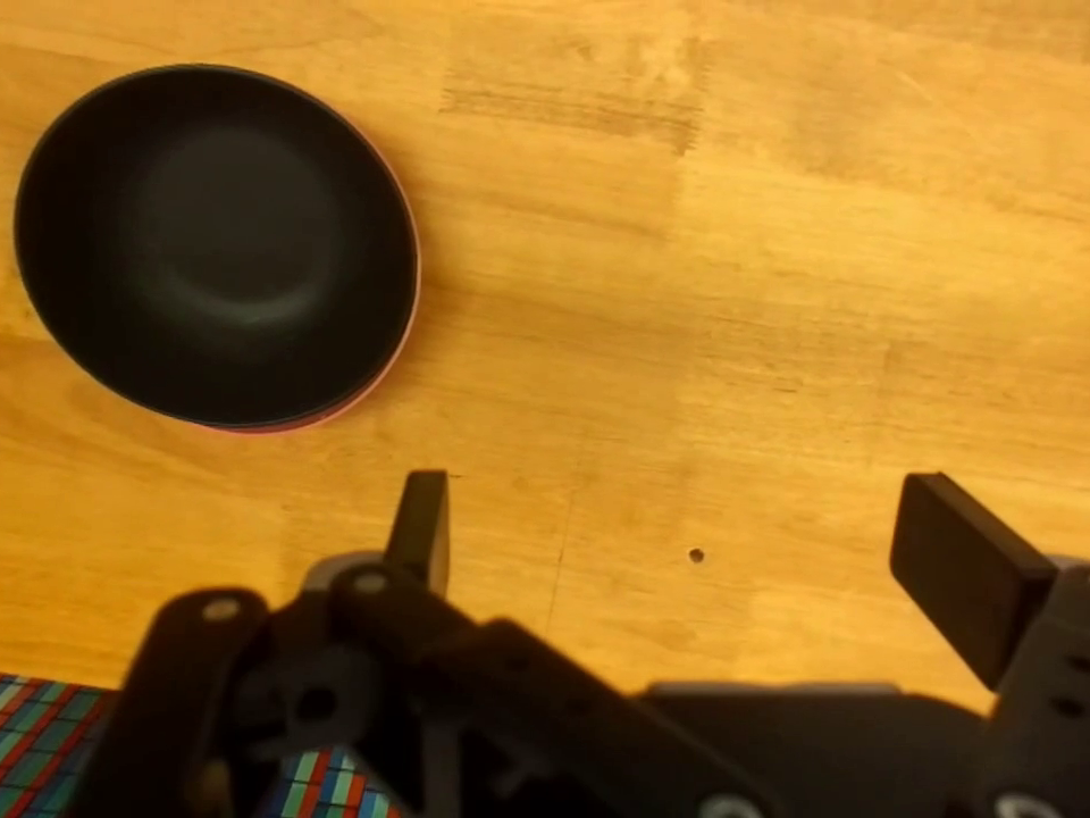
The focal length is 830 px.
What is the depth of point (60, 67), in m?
0.44
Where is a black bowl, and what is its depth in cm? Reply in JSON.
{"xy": [224, 226], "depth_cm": 44.7}
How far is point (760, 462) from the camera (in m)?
0.48
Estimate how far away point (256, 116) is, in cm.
42.0
